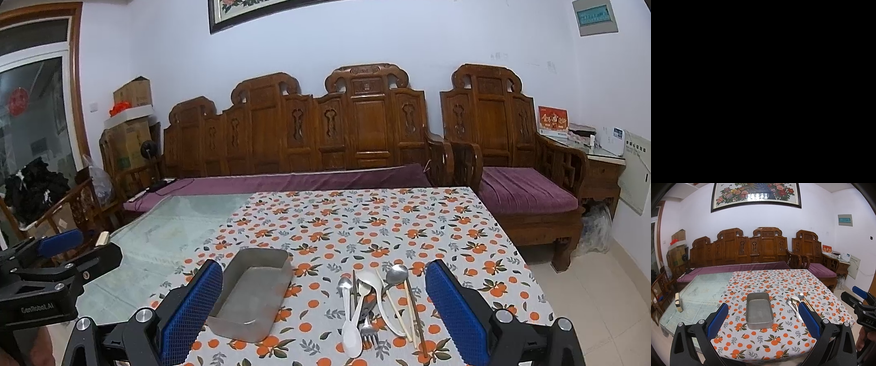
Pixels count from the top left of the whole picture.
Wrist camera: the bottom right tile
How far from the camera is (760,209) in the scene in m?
1.210

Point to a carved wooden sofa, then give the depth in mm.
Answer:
[749, 253], 1481 mm

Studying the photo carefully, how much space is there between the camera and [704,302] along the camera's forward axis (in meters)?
0.485

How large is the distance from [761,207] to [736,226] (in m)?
0.594

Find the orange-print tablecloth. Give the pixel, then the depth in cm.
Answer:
[777, 284], 67.3 cm

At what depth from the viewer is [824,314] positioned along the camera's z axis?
1.207ft

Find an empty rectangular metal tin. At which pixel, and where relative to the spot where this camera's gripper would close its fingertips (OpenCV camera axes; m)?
[759,309], offset (-0.021, 0.129, 0.321)

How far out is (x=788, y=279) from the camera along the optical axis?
0.737 meters

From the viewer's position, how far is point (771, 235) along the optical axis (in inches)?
55.77

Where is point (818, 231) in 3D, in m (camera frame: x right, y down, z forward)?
(1.182, -1.008, 1.370)

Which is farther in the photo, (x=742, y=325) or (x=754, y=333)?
(x=742, y=325)

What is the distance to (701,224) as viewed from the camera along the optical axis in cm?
121.3

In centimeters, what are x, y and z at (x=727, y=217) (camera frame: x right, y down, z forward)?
(-67.8, -116.0, 124.0)

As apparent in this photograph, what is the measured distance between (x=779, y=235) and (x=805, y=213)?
0.786 meters

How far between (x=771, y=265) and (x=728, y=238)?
95.1 cm

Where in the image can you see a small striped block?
(677, 302)

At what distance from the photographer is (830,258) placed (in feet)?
3.955

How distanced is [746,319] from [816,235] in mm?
1908

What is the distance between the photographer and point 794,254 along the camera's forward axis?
1.114m

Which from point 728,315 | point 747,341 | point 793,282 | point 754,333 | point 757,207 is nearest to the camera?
point 747,341

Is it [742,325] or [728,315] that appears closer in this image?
[742,325]
